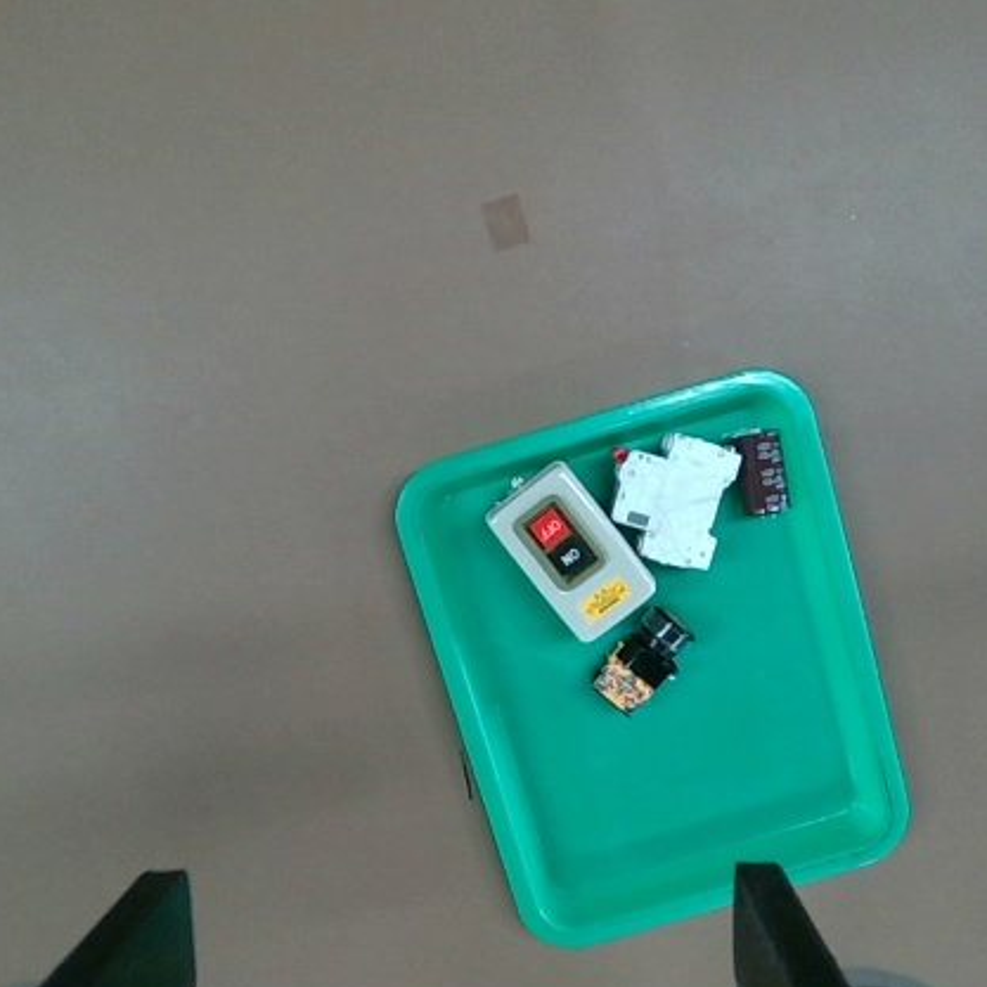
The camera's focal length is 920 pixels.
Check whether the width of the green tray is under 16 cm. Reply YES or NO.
NO
